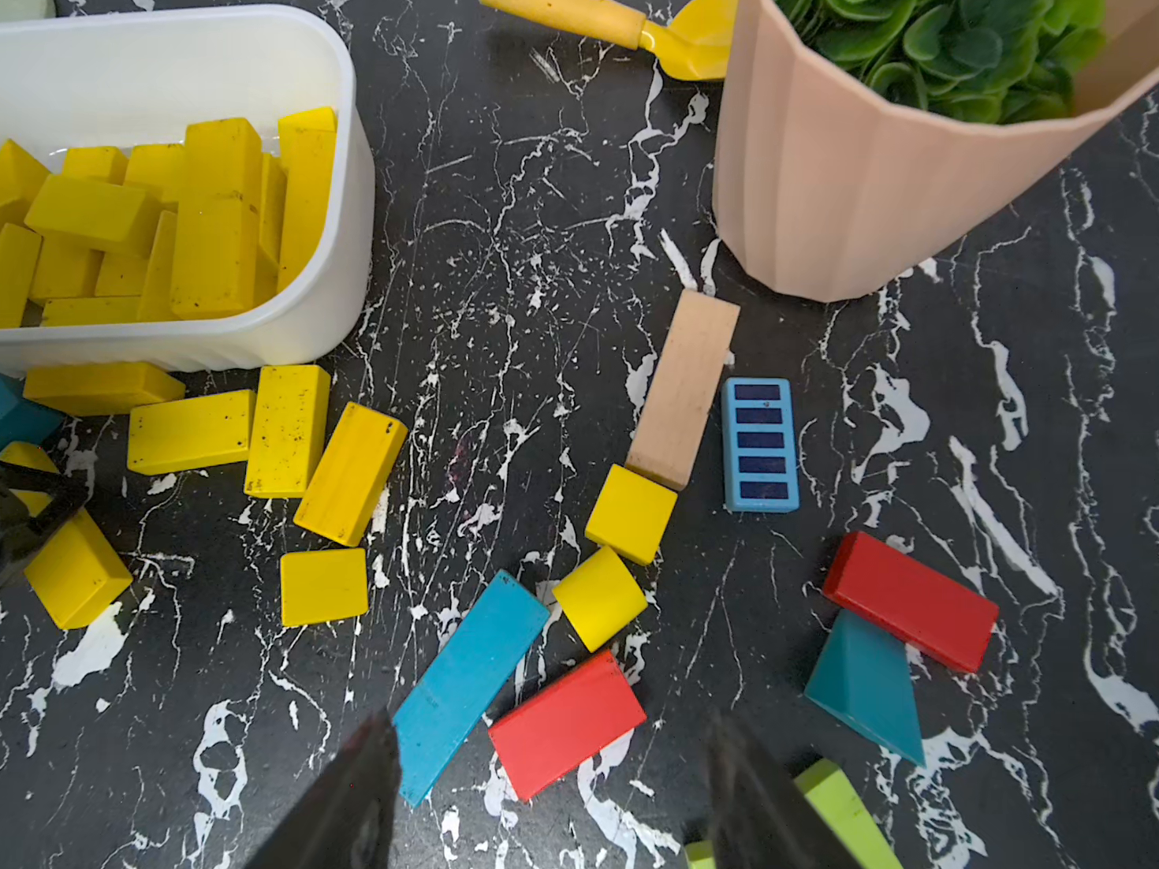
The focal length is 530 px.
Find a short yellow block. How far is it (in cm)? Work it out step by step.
Position in the image: (368, 438)
Endpoints: (320, 460), (383, 488)
Apparent size = √((383 - 320)² + (488 - 460)²) = 69 px
True size ≈ 3.3 cm
Distance from the camera = focal length × true size / apparent size = 530 × 3.3 / 69 = 25.3 cm
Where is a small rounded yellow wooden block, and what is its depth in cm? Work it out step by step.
Position in the image: (600, 595)
Endpoints: (570, 621), (630, 573)
Apparent size = √((630 - 570)² + (621 - 573)²) = 77 px
True size ≈ 3.0 cm
Distance from the camera = focal length × true size / apparent size = 530 × 3.0 / 77 = 20.6 cm
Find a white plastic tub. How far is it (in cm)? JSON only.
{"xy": [90, 80], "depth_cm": 28.6}
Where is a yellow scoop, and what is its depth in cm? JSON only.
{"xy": [689, 43], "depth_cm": 30.9}
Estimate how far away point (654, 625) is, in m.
0.240
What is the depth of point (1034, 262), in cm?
27.4
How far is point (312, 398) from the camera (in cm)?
26.0
